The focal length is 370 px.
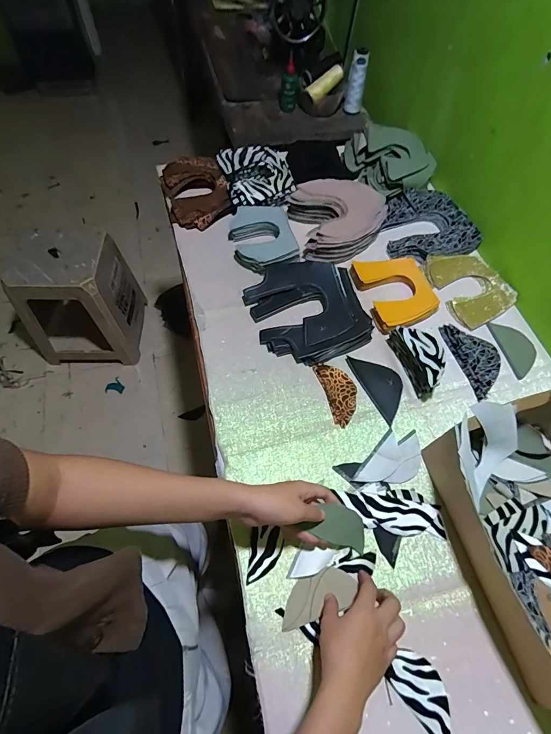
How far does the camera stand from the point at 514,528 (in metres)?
0.463

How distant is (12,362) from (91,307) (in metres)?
0.486

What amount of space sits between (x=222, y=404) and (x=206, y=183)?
51.4cm

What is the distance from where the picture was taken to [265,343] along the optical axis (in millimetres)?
640

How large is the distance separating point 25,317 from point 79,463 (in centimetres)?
117.3

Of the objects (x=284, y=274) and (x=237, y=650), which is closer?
(x=284, y=274)

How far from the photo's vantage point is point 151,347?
145.9cm

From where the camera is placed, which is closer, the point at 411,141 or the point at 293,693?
the point at 293,693

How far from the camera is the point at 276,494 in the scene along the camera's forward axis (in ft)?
1.369

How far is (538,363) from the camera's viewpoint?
632mm

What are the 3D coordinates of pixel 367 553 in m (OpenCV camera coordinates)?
(0.123, 0.250, 0.482)

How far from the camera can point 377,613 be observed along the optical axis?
0.404 metres

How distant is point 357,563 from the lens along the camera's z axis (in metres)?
0.474

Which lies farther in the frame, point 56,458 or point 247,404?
point 247,404

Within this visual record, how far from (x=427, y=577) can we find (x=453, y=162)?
0.806 metres

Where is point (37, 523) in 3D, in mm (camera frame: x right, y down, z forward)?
(-213, 141, 328)

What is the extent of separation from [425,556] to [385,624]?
12.0 cm

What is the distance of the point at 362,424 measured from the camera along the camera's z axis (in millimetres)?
579

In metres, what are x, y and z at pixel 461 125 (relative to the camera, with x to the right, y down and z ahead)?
(0.377, -0.487, 0.769)

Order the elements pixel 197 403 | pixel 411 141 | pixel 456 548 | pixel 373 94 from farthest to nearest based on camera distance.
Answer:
pixel 197 403 → pixel 373 94 → pixel 411 141 → pixel 456 548

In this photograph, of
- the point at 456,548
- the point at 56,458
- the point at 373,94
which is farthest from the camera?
the point at 373,94

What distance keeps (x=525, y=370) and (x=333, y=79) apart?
33.08 inches

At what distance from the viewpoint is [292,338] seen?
63.3 centimetres
